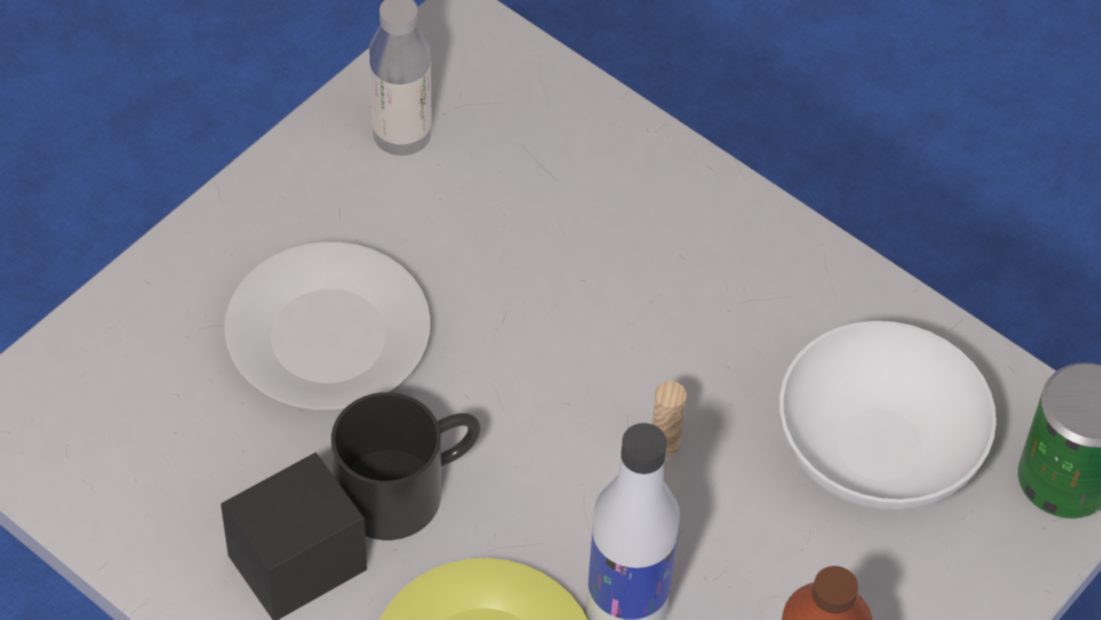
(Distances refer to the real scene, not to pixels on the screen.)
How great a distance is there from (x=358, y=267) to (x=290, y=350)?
0.091 meters

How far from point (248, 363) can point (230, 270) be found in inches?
4.14

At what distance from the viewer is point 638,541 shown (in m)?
1.812

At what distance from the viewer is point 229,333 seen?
2056 mm

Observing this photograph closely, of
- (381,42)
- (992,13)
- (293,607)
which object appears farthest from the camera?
(992,13)

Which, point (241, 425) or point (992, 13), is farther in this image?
point (992, 13)

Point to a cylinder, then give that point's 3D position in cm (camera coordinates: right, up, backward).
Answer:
(670, 413), at (9.0, -7.8, -197.5)

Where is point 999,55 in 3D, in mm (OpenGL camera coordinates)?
(564, 319, -3305)

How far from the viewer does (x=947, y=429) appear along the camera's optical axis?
2.034 meters

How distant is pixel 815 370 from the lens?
6.695ft

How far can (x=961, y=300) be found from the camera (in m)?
3.084

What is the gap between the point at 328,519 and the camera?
1.895m

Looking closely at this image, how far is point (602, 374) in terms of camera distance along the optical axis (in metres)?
2.067

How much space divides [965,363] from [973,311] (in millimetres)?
1068

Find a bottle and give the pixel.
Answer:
(400, 80)

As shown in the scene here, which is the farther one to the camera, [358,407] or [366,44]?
[366,44]

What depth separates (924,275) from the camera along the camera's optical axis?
3103mm

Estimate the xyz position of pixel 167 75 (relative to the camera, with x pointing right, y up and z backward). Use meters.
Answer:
(-0.473, 0.289, -3.248)

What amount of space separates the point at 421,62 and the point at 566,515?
0.388 m
